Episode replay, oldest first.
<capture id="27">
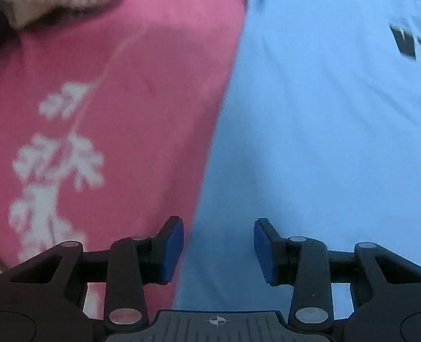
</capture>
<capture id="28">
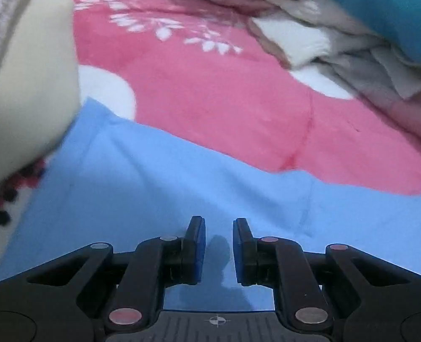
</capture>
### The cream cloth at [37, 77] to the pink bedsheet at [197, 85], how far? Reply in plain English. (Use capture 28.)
As the crow flies, the cream cloth at [37, 77] to the pink bedsheet at [197, 85] is 121 mm.

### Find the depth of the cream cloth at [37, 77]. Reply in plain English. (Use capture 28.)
The cream cloth at [37, 77] has a depth from the camera of 150 mm.

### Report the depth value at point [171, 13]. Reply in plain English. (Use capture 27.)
The depth of point [171, 13] is 219 mm.

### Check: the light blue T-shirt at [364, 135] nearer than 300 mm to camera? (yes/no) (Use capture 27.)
Yes.

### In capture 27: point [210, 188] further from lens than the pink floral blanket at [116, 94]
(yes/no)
No.

